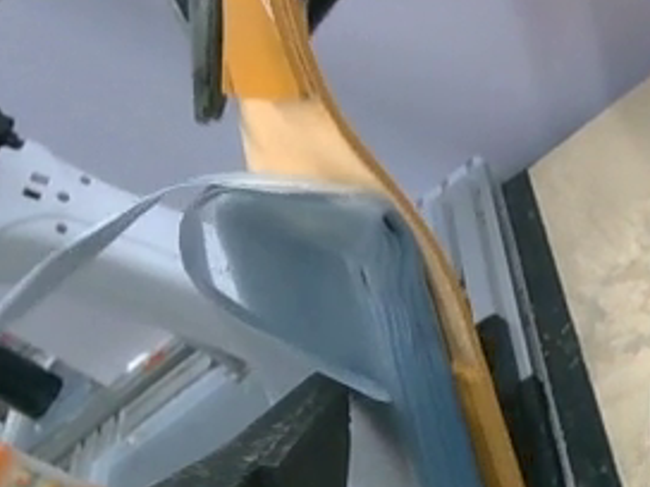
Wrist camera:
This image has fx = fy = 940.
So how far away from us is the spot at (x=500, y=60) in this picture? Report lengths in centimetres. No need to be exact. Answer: 77 centimetres
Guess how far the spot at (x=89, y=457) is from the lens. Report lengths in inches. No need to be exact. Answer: 43 inches
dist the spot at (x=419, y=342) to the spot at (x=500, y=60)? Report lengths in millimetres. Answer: 656 millimetres
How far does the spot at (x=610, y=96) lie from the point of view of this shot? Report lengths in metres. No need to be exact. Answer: 0.78 metres
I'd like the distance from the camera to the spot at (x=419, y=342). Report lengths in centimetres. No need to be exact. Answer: 14 centimetres
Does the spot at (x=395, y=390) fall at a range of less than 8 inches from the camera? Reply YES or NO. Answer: YES
